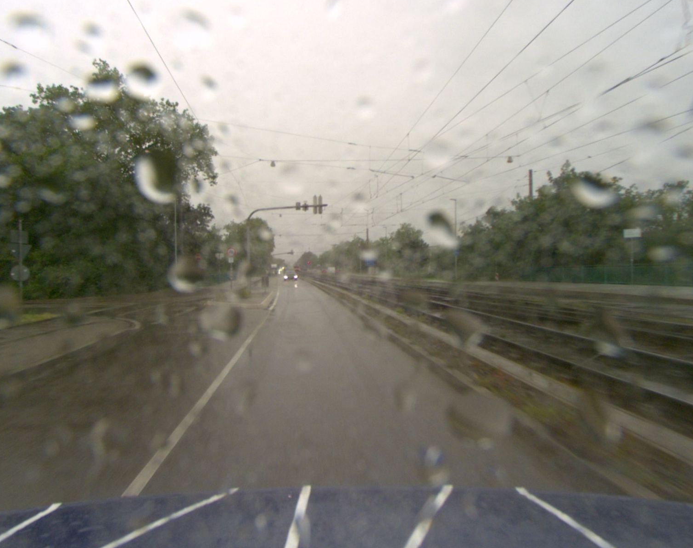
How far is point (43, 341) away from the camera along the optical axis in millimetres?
9431

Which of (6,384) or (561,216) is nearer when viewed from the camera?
(6,384)

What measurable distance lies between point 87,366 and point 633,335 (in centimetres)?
1071

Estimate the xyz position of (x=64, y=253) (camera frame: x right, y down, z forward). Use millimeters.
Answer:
(-22296, -1594, 30686)

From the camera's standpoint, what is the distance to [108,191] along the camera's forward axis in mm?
28866

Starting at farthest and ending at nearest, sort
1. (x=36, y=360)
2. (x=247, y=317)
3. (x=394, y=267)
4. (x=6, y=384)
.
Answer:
(x=394, y=267) → (x=247, y=317) → (x=36, y=360) → (x=6, y=384)

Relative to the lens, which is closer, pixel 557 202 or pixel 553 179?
pixel 557 202

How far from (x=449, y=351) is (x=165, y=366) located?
16.6 feet

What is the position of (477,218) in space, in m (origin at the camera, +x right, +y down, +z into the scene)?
(16.35, -7.02, 55.49)

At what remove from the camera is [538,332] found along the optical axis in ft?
31.0

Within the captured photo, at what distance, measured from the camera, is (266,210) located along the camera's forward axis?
25614mm

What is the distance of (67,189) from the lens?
29236 millimetres

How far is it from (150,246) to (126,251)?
1844 millimetres

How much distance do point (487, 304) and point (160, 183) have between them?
26780 millimetres

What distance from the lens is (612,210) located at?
109ft

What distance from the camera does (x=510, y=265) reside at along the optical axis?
45.8 meters

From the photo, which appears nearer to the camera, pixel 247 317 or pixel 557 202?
pixel 247 317

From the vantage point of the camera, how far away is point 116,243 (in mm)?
30128

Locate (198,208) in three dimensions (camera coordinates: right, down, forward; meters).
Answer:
(-15.20, -6.66, 41.05)

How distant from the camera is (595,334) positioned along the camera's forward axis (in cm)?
984

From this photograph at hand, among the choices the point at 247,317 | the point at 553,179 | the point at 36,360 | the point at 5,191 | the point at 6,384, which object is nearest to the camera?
the point at 6,384

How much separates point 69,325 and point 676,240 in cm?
4000

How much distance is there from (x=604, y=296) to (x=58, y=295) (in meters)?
35.4
